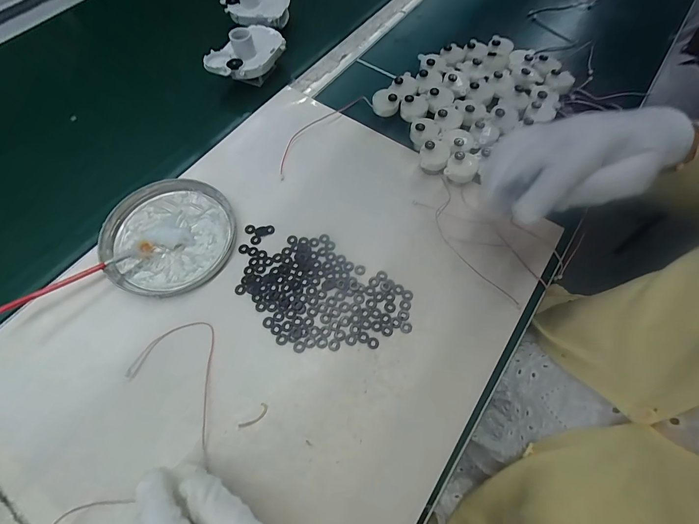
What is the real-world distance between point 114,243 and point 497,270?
388 millimetres

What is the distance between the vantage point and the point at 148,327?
0.29 metres

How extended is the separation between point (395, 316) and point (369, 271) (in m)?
0.05

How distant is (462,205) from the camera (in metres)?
0.35

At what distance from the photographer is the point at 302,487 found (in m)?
0.24

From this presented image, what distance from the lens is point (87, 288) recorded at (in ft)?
0.98

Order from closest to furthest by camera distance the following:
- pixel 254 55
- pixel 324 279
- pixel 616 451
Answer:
1. pixel 616 451
2. pixel 324 279
3. pixel 254 55

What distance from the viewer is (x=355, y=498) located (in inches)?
9.51

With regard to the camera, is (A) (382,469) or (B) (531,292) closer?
(A) (382,469)

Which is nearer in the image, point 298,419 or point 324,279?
point 298,419

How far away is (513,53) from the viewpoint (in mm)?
417

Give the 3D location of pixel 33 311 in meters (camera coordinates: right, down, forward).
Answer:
(-0.282, 0.044, 0.287)

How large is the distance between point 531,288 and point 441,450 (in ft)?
0.55

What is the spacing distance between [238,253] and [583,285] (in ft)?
1.56

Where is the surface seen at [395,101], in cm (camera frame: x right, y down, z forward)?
(5.4, -19.0, 38.0)

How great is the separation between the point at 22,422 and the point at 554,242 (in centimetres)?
49.9

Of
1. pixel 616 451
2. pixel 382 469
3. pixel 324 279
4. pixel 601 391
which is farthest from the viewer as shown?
pixel 324 279

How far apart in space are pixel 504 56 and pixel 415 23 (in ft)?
0.62

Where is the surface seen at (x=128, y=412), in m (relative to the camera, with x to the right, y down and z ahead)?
(-0.185, 0.126, 0.269)

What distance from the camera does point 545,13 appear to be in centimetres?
49.9

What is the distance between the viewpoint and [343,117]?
0.40m

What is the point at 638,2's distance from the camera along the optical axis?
535 millimetres

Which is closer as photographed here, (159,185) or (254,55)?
(159,185)
